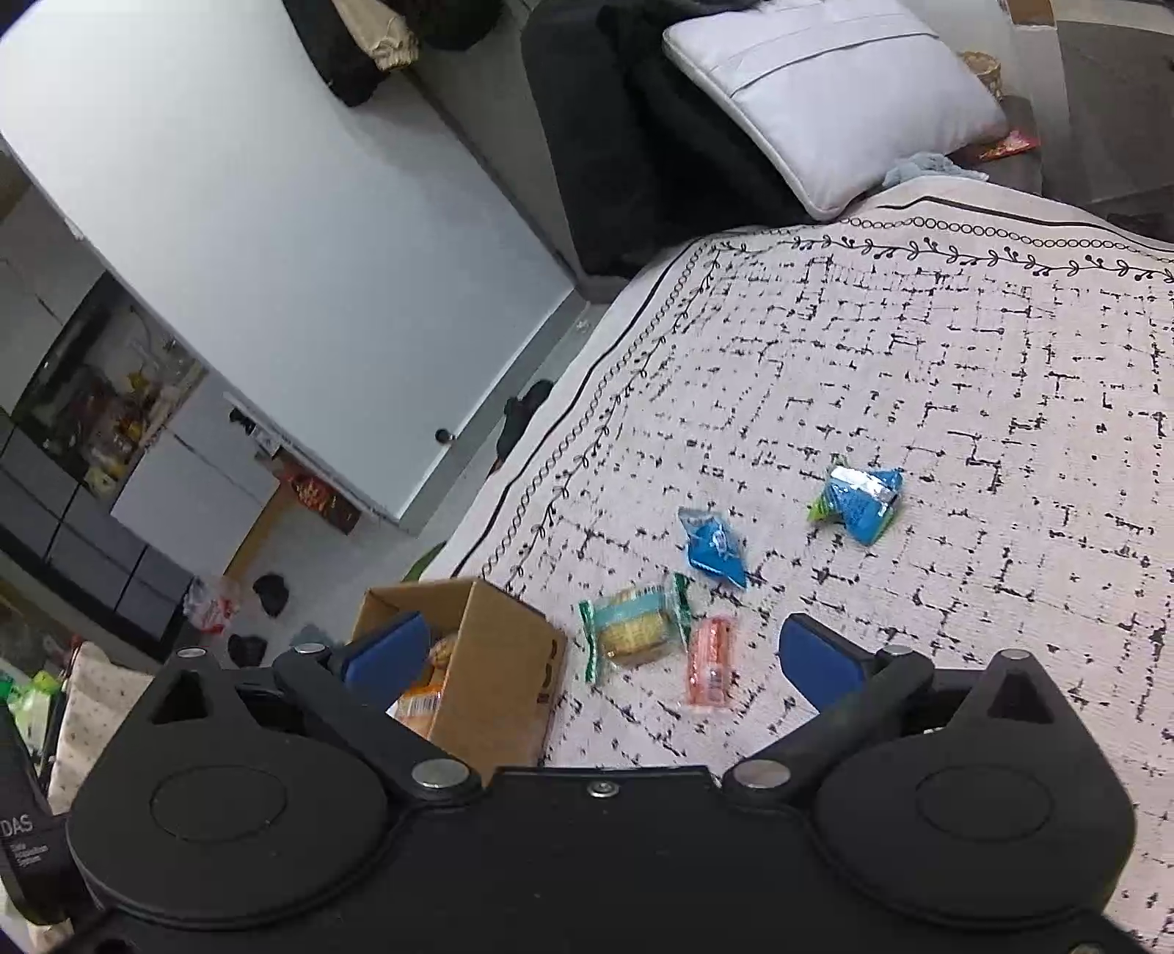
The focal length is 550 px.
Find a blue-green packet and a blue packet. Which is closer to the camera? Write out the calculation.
Blue-green packet: at (859, 500), depth ≈ 30.0 cm
Blue packet: at (712, 547), depth ≈ 33.9 cm
Compare the depths: 30.0 < 33.9
Closer to the camera: blue-green packet
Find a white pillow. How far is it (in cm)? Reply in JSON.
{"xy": [830, 89], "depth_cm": 43.4}
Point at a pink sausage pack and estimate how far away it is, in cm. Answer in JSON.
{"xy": [710, 661], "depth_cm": 30.6}
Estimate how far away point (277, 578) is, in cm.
180.5
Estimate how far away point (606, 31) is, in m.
0.429
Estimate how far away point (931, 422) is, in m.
0.320
